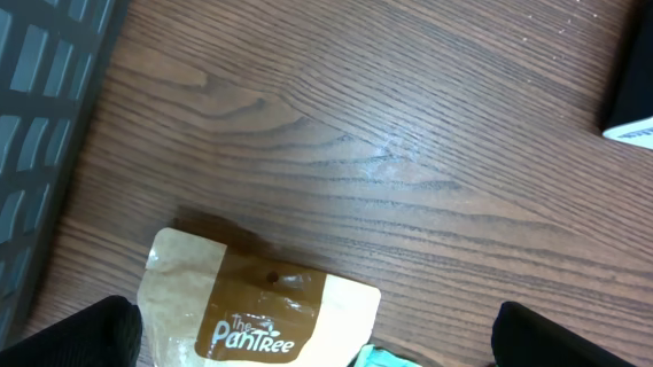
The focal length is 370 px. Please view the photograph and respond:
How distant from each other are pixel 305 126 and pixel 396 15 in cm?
9.5

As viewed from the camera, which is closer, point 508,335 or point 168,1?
point 508,335

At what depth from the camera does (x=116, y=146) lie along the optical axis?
0.782 feet

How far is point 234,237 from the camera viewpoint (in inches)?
9.91

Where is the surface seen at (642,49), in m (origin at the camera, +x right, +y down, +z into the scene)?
(0.210, -0.089, 0.254)

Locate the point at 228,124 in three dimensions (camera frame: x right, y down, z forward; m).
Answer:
(-0.064, -0.039, 0.244)

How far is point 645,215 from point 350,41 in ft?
0.820

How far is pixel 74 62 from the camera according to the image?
6.80 inches

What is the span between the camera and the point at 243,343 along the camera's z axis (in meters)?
0.222

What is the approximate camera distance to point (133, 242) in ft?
0.805

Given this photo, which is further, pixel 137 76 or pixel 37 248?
pixel 137 76

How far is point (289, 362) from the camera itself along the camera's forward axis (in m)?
0.240

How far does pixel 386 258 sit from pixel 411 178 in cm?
5.9

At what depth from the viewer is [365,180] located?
257 millimetres

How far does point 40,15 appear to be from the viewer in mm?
141

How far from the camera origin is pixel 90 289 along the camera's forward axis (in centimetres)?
24.5

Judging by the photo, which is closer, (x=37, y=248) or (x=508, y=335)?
(x=508, y=335)

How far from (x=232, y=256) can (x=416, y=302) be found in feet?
0.442

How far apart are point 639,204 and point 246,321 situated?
29.1 centimetres

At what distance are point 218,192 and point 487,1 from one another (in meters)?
0.221

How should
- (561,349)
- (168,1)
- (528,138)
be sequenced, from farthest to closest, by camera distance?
(528,138)
(168,1)
(561,349)

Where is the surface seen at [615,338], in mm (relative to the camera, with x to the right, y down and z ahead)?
(219, 118, 287)

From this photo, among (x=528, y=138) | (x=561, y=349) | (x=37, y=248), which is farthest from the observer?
(x=528, y=138)
